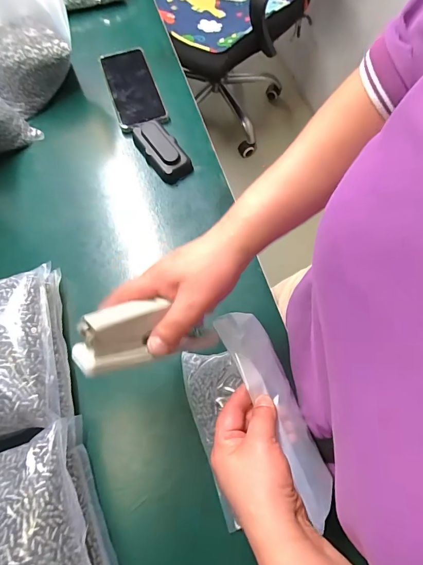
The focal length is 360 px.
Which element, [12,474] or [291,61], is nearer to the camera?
[12,474]

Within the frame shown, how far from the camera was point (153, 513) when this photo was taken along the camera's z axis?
42.9cm

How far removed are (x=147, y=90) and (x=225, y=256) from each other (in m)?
0.44

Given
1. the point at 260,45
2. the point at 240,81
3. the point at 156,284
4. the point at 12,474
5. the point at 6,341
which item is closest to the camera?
the point at 156,284

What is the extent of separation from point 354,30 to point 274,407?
124.4 centimetres

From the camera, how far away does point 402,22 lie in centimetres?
24.8

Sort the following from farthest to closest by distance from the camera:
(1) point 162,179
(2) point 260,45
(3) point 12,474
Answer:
(2) point 260,45 > (1) point 162,179 > (3) point 12,474

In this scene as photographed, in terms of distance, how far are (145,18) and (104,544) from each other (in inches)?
31.95

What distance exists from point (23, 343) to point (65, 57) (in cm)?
44.1

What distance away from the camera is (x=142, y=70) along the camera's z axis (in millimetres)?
603

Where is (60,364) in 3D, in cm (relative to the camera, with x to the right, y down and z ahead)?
(-17.5, 9.5, 41.4)

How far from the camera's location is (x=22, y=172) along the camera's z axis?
0.58 m

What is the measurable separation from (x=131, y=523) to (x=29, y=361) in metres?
0.22

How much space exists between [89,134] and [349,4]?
94.3cm

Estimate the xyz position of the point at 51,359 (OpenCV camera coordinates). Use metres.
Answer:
(-0.174, 0.084, 0.388)

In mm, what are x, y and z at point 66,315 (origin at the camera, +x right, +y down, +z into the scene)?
(-183, 41, 450)

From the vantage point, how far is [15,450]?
0.35m

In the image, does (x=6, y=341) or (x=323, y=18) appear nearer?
(x=6, y=341)

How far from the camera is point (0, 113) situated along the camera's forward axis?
19.98 inches

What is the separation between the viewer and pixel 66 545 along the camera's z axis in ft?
1.04

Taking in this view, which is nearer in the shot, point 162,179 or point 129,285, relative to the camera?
point 129,285

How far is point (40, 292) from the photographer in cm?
41.4

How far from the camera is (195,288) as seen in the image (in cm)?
27.5
